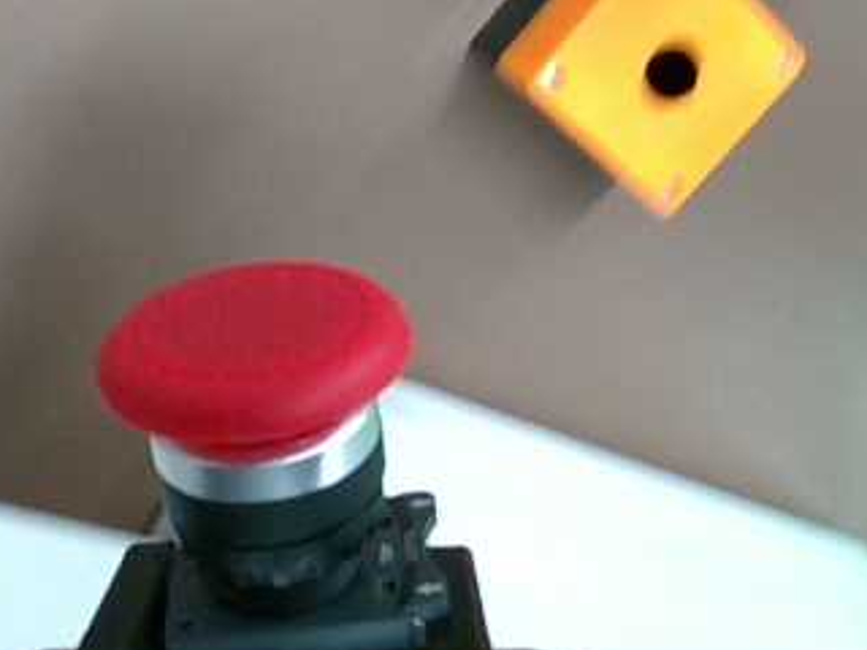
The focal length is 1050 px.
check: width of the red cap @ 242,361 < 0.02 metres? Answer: no
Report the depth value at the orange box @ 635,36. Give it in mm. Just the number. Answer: 352
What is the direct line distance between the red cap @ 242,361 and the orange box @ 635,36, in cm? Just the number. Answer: 26.0
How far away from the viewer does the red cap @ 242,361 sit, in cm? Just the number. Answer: 12.7
